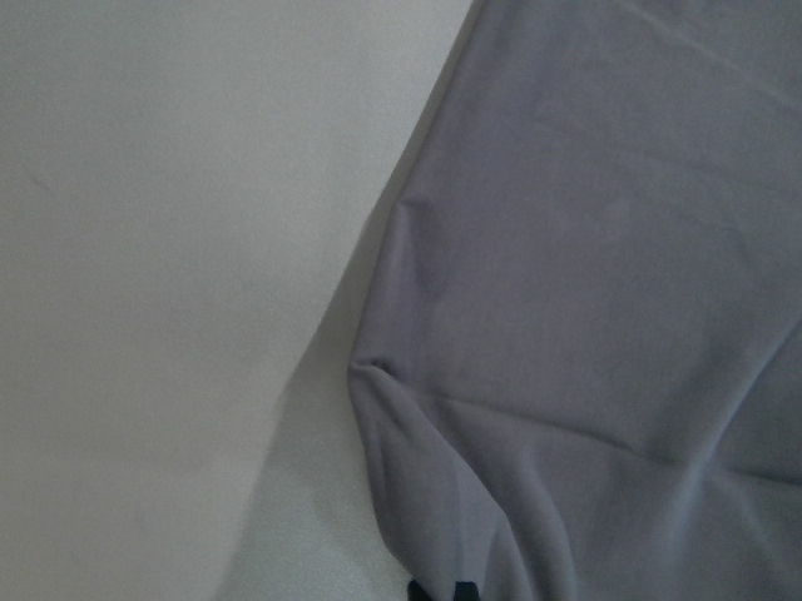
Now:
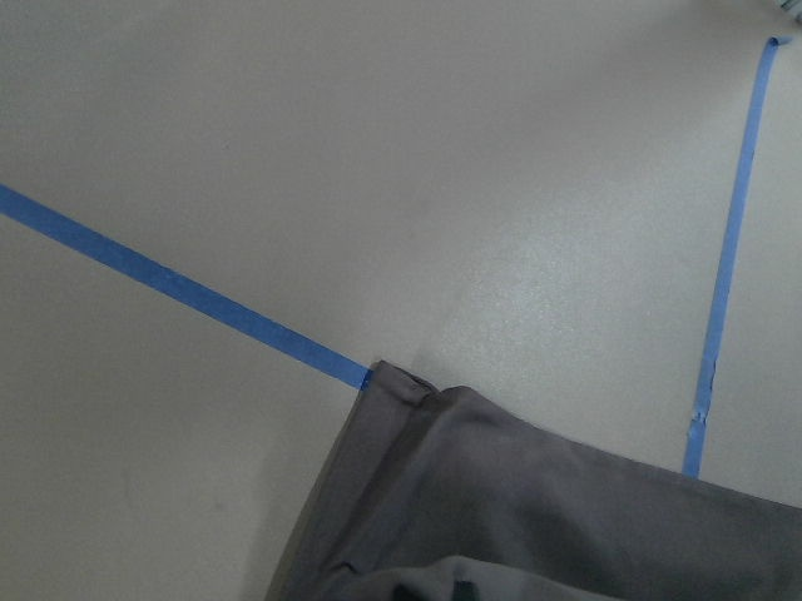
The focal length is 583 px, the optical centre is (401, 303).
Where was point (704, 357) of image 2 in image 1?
out of view
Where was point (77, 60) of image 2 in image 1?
out of view
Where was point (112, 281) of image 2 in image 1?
out of view
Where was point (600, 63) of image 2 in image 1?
out of view
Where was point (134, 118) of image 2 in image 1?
out of view
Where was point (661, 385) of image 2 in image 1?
out of view
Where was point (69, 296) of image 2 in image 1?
out of view
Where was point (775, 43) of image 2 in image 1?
out of view
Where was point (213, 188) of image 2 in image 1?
out of view
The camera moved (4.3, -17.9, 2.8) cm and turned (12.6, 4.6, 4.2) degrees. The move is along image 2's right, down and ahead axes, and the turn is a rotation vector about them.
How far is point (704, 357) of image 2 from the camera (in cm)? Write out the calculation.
Same point in image 1: out of view, so can't triangulate
Estimated depth ≈ 31.1 cm
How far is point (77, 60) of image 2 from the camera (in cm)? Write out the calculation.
Same point in image 1: out of view, so can't triangulate
Estimated depth ≈ 24.6 cm
